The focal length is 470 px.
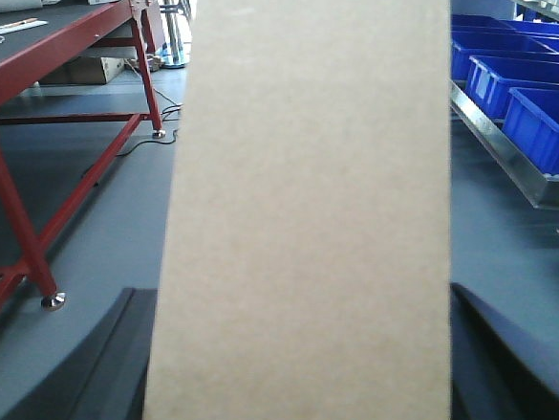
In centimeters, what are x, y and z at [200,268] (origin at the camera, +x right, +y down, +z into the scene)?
(-1.3, 0.9, 7.8)

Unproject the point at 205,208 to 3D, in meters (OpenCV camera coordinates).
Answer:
(-0.012, 0.000, 0.079)

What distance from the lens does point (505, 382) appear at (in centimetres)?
8.0

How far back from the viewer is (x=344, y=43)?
0.267 feet

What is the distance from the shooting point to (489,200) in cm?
209.3

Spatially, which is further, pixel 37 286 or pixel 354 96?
pixel 37 286

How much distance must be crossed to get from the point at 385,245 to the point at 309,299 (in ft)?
0.05

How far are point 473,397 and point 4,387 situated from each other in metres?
1.49

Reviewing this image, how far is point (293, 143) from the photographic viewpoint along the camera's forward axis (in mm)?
79

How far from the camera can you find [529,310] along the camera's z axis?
5.070 feet

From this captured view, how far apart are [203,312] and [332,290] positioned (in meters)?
0.02

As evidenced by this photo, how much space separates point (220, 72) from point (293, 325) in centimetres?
4.4

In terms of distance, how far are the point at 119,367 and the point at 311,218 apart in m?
0.04

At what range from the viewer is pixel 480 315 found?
9.0 centimetres

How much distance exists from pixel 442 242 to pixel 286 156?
0.03 m

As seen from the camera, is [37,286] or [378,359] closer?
[378,359]

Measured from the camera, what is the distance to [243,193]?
0.257 feet

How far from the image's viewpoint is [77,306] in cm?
154.4

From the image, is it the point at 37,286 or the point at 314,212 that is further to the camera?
the point at 37,286

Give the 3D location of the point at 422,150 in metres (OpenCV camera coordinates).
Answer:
(0.024, -0.010, 0.078)

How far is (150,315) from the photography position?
95 mm
